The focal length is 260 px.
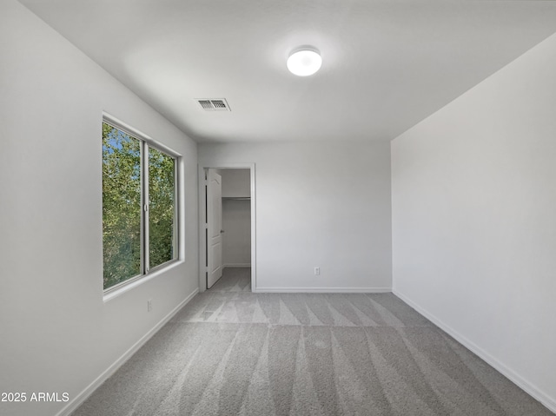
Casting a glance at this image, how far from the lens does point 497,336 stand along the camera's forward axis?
221 cm

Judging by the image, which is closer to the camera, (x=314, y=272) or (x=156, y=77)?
(x=156, y=77)

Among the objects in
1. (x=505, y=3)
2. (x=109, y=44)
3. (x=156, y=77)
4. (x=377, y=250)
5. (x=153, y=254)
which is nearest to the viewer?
(x=505, y=3)

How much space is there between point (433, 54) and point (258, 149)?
9.43ft

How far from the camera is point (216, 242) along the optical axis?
504cm

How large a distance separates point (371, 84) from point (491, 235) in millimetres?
1723

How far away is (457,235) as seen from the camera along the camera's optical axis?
2699mm

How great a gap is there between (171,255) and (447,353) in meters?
3.39

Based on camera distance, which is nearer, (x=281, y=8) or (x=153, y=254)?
(x=281, y=8)

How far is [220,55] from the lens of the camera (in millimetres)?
1923

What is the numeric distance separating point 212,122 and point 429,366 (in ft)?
11.5

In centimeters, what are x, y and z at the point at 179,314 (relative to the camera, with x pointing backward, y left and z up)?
(-338, 130, -140)

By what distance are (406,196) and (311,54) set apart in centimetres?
278

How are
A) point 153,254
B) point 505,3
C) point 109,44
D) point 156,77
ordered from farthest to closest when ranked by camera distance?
point 153,254, point 156,77, point 109,44, point 505,3

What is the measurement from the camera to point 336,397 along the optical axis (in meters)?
1.88

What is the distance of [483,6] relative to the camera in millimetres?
1473

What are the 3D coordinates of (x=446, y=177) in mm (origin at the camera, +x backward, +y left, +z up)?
(-2891, -1886, 341)

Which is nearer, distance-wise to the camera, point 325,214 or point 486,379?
point 486,379

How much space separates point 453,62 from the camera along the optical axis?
79.7 inches

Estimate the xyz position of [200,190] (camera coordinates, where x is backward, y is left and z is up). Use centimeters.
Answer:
(-441, 133, 30)

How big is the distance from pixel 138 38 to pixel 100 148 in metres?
0.88

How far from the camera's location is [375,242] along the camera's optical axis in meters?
4.33

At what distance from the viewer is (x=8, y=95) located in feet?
4.48
